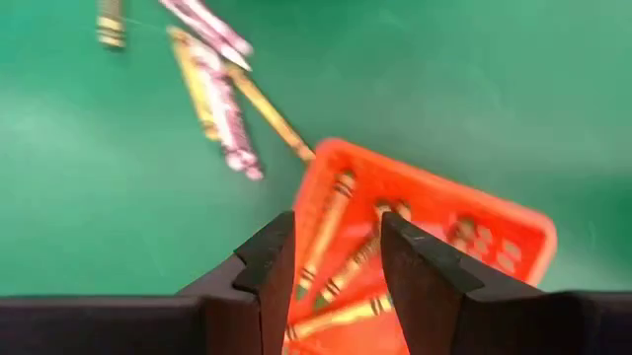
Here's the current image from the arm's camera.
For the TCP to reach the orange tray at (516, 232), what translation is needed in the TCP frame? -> 91mm right, 27mm down, 44mm forward
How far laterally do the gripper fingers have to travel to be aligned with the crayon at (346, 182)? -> 9mm right
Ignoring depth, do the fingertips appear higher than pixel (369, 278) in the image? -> yes
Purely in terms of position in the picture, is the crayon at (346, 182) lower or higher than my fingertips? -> higher
